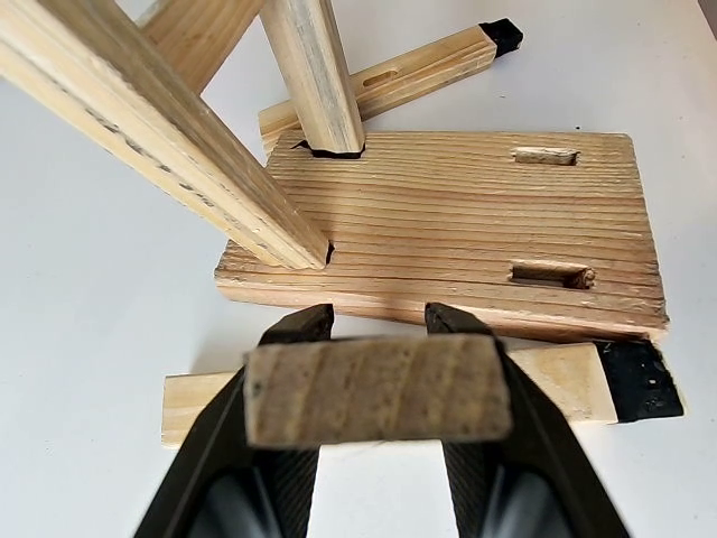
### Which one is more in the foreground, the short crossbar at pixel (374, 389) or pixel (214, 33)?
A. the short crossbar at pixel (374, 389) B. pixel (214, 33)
A

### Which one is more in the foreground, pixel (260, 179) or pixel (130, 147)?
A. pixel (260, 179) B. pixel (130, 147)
B

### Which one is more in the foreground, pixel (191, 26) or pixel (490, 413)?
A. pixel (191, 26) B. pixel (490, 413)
B

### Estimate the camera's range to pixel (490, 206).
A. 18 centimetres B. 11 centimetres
A

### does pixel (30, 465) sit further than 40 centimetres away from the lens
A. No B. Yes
A

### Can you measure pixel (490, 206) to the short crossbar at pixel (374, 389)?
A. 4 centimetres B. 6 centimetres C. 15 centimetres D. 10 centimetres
C

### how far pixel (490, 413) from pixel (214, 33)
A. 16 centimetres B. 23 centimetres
A

